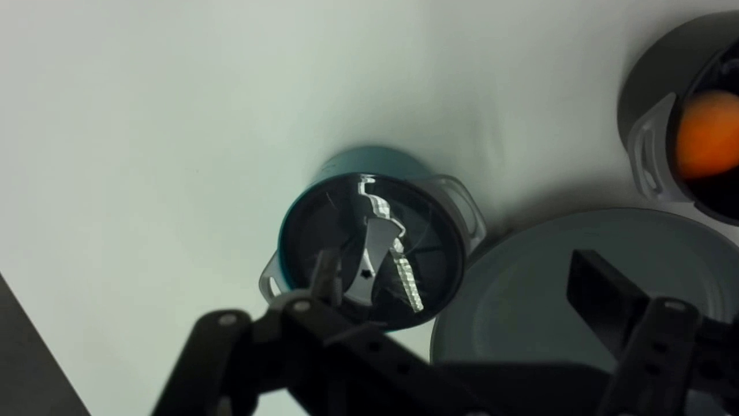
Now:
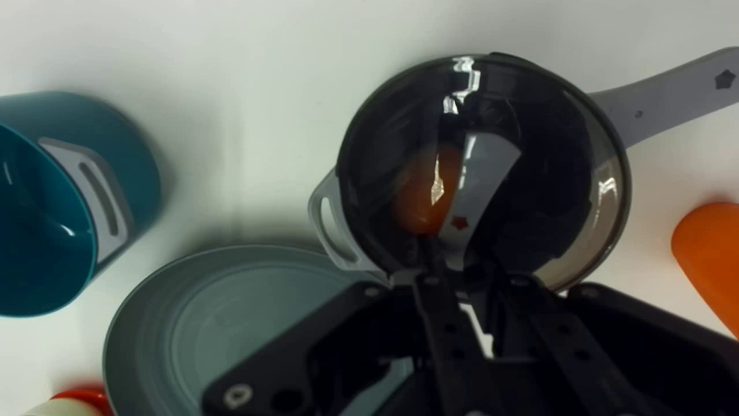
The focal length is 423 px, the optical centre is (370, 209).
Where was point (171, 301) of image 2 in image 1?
[472, 295]
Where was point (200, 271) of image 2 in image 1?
[495, 261]
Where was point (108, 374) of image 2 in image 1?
hidden
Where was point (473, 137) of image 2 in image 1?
out of view
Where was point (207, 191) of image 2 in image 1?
[480, 193]
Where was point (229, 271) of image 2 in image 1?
[517, 255]
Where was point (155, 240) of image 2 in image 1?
hidden
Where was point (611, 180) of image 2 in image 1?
out of view
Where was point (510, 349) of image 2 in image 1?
on the gripper
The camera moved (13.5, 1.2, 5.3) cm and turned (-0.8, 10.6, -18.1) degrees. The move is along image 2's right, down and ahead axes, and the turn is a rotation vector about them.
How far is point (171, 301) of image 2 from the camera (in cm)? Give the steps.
Same point in image 1: (472, 295)
Lens distortion: small
With the camera's turn undone = (472, 295) rotated by (0.8, -10.6, 18.1) degrees = (363, 302)
Parallax in x = 363 - 171 = 192 px
Pixels from centre = 363 - 370 = -7 px
Depth = (focal length · move right - pixels from centre · move ahead) / parallax = (423 · 13.5 - (-7) · 5.3) / 192 = (5710.5 - (-37.1)) / 192 = 5747.6 / 192 = 29.9 cm
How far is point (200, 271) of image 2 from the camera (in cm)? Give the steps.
Same point in image 1: (495, 261)
Lens distortion: small
With the camera's turn undone = (495, 261) rotated by (0.8, -10.6, 18.1) degrees = (394, 277)
Parallax in x = 394 - 200 = 194 px
Pixels from centre = 394 - 370 = 24 px
Depth = (focal length · move right - pixels from centre · move ahead) / parallax = (423 · 13.5 - 24 · 5.3) / 194 = (5710.5 - 127.2) / 194 = 5583.3 / 194 = 28.8 cm
